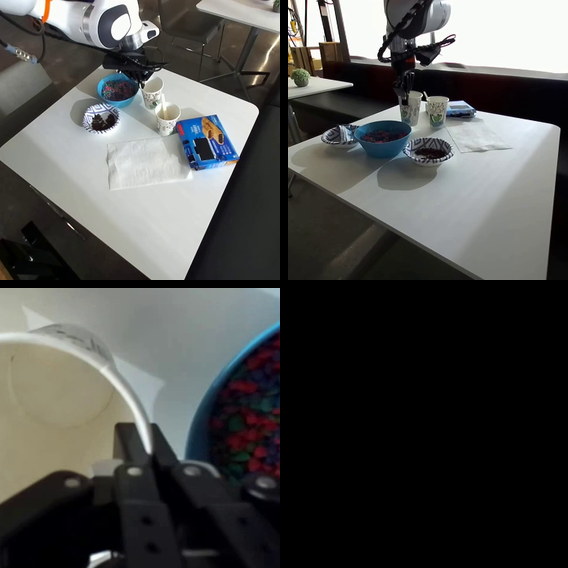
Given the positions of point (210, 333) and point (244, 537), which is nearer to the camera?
point (244, 537)

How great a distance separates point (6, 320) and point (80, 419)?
8.0cm

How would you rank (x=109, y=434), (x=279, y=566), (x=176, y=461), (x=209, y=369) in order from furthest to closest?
1. (x=209, y=369)
2. (x=109, y=434)
3. (x=176, y=461)
4. (x=279, y=566)

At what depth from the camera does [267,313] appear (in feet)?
0.899

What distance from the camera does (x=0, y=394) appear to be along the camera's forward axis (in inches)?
8.64

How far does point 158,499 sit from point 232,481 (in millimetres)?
172

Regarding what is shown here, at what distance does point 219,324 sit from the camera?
10.86 inches

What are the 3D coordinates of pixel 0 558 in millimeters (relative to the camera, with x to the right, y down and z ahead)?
(-29, 27, 90)

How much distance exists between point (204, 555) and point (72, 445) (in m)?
0.147

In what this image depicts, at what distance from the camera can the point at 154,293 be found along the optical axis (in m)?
0.266

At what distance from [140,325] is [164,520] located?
19.2 centimetres

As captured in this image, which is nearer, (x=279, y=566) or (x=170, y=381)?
(x=279, y=566)

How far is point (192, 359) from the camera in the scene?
0.285m

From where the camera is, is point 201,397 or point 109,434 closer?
point 109,434

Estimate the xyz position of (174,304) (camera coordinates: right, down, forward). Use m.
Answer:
(0.020, -0.074, 0.270)

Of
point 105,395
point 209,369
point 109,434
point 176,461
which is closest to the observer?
point 176,461

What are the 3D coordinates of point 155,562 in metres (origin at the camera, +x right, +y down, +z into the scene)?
(0.003, 0.025, 0.087)

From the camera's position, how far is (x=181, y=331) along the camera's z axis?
27.7 centimetres

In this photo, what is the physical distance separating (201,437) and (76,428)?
0.070 meters

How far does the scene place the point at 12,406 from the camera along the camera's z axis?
23.3 cm

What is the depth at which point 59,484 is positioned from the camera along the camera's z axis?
11.6 centimetres

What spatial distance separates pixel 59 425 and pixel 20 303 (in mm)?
81

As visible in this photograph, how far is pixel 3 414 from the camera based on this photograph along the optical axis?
218 mm
